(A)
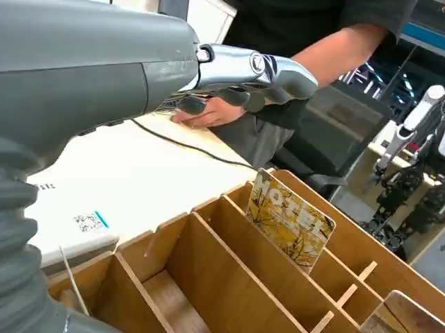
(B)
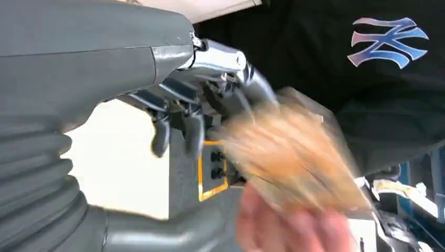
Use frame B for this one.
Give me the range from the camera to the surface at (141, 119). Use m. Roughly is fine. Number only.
0.48
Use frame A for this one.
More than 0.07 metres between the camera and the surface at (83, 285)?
yes
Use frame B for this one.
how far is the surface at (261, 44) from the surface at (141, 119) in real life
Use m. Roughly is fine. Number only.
0.30
